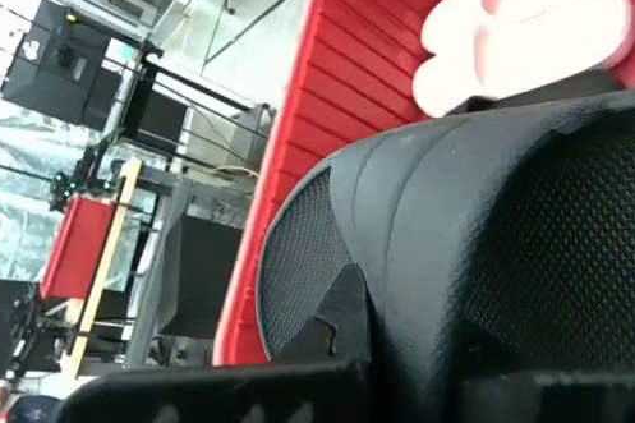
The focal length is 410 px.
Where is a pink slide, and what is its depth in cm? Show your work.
Pixel: (507, 59)
Edges: (414, 84), (634, 21)
Size in pixels = √((634 − 414)² + (84 − 21)²) = 229 px
Actual size ≈ 24.6 cm
Depth = focal length × actual size / size in pixels = 410 × 24.6 / 229 = 44.0 cm
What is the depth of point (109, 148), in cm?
265.5
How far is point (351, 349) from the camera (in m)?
0.063
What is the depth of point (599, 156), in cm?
9.2
